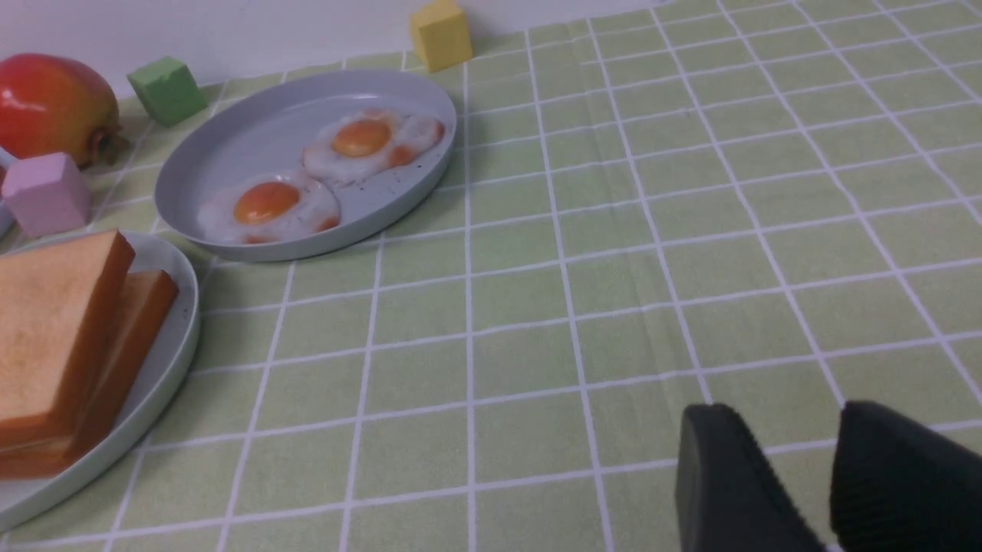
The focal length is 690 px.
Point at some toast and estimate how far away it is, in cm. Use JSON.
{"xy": [63, 278], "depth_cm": 32.5}
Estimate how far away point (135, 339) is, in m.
0.333
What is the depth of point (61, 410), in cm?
27.2
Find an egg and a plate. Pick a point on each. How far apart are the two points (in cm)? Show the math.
Egg: pixel (281, 208), depth ≈ 40.1 cm
Plate: pixel (247, 144), depth ≈ 46.9 cm
Offset across the image ≈ 6.7 cm
Depth offset = 46.9 - 40.1 = 6.8 cm
Distance = √(offset across the image² + depth offset²) = √(6.7² + 6.8²) = 9.5 cm
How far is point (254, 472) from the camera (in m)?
0.284
